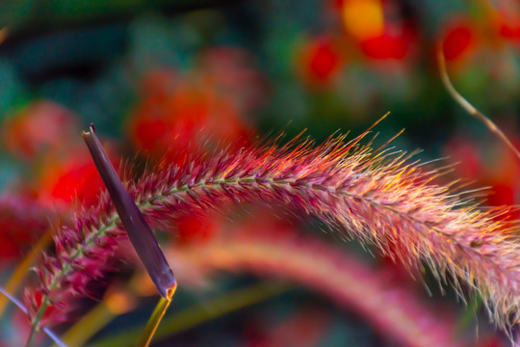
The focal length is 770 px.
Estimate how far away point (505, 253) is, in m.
0.284
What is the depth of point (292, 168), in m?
0.286
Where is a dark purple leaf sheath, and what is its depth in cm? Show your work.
Position in the image: (132, 218)
Opposite edges: (88, 133), (167, 297)
Apparent span = sqrt((167 - 88)**2 + (297 - 133)**2) = 182 px
Real span ~ 5.5 cm
Depth = focal length * real span / apparent span = 770 * 5.5 / 182 = 23.3 cm
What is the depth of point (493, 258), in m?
0.281
